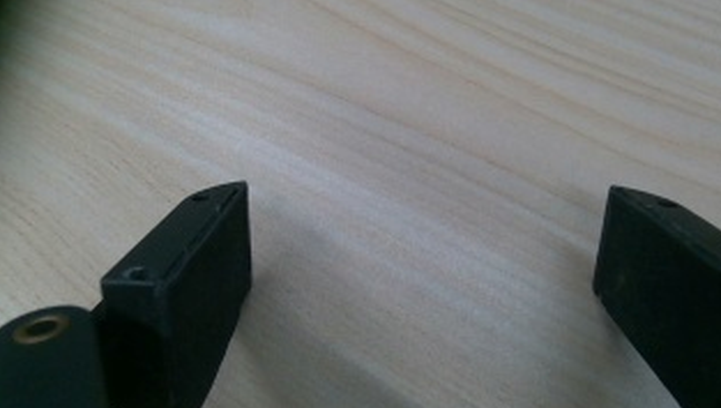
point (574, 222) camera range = 0.112 m
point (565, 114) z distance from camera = 0.125 m
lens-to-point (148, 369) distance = 0.063 m
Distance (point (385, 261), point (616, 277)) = 0.046 m
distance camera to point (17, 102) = 0.131 m
